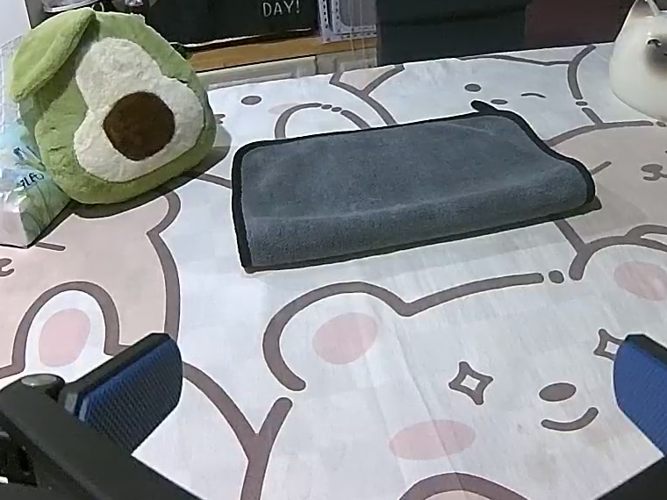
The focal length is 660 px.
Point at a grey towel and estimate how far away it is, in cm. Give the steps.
Pixel: (319, 198)
Endpoints: (233, 212), (559, 154)
Size in the image = √((559 − 233)² + (212 − 154)²) = 331 px
Actual size ≈ 30.2 cm
Distance = focal length × actual size ÷ size in the image = 660 × 30.2 ÷ 331 = 60.2 cm
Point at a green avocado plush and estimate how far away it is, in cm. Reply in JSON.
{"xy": [118, 115], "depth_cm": 55.8}
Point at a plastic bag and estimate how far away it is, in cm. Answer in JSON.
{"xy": [6, 198], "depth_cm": 50.9}
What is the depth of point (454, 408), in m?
0.39
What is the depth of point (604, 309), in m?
0.46
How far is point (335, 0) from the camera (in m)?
2.26
